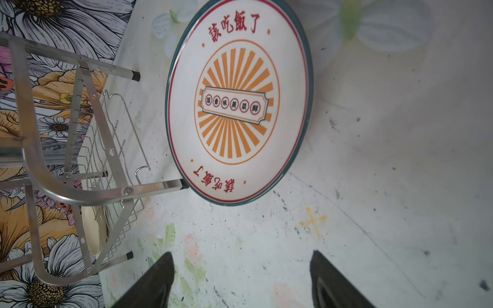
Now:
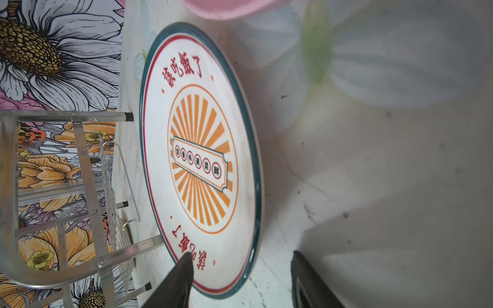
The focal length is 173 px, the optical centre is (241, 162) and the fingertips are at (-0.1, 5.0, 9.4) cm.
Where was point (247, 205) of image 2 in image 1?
[286, 125]
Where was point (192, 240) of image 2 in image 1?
[216, 175]
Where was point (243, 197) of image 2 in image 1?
[285, 121]
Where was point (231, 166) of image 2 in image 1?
[272, 101]
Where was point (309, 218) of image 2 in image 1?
[332, 128]
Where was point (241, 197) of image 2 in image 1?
[282, 122]
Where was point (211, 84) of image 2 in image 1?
[264, 38]
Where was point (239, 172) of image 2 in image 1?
[281, 104]
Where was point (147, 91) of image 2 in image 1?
[185, 44]
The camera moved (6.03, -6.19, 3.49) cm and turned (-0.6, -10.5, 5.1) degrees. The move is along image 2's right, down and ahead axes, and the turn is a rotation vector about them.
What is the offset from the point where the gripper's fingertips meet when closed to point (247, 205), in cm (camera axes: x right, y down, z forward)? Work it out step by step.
In image 1: (286, 125)
Lens distortion: small
Without the rotation = (286, 125) rotated by (0.6, 10.5, -5.1) degrees = (318, 115)
Shift in y = 115 − 205 = -90 px
Pixels from centre = 115 − 162 = -47 px
Depth = (focal length × move down − pixels from centre × move ahead) ÷ shift = (173 × (-6.19) − (-47) × 3.49) ÷ (-90) = (-1070.87 − (-164.03)) ÷ (-90) = -906.84 ÷ (-90) = 10.1 cm
Right of the camera ≈ 0.3 cm
Down from the camera ≈ 2.3 cm
Offset = (right, down, depth) − fingertips = (0.3, 2.3, 10.1) − (-0.1, 5.0, 9.4) = (0.4, -2.7, 0.7) cm
Would closing now pinch that exact spot? no
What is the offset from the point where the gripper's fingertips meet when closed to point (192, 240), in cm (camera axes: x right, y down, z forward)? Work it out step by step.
In image 1: (216, 175)
Lens distortion: small
Without the rotation = (216, 175) rotated by (0.6, 10.5, -5.1) degrees = (249, 174)
Shift in y = 174 − 240 = -66 px
Pixels from centre = 174 − 162 = 12 px
Depth = (focal length × move down − pixels from centre × move ahead) ÷ shift = (173 × (-6.19) − 12 × 3.49) ÷ (-66) = (-1070.87 − 41.88) ÷ (-66) = -1112.75 ÷ (-66) = 16.9 cm
Right of the camera ≈ -4.8 cm
Down from the camera ≈ 7.1 cm
Offset = (right, down, depth) − fingertips = (-4.8, 7.1, 16.9) − (-0.1, 5.0, 9.4) = (-4.7, 2.1, 7.5) cm
Would closing now pinch that exact spot? no
